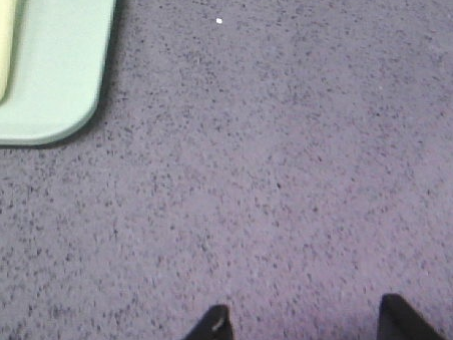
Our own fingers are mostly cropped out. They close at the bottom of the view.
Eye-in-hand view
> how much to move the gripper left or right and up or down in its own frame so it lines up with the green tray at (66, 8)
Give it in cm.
16.7 cm left; 7.5 cm up
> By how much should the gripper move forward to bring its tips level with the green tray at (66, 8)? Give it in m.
~0.270 m
